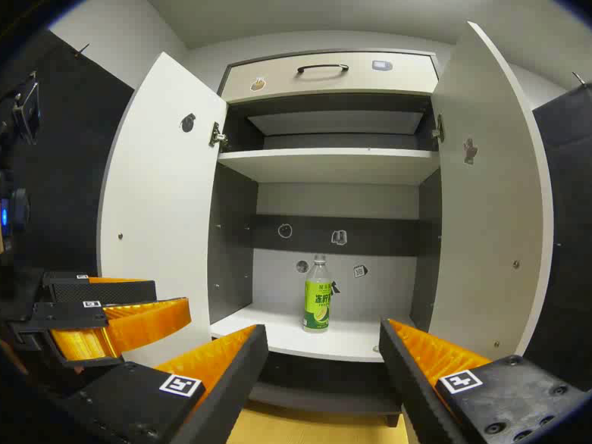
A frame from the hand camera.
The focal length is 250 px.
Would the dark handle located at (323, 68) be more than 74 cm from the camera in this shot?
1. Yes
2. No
2
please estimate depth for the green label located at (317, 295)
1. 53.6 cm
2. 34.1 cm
1
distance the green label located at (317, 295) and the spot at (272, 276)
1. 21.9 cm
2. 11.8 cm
1
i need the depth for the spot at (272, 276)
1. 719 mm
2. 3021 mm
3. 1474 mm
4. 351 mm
1
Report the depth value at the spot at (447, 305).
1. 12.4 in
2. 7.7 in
1
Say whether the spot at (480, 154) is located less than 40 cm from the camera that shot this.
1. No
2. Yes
2
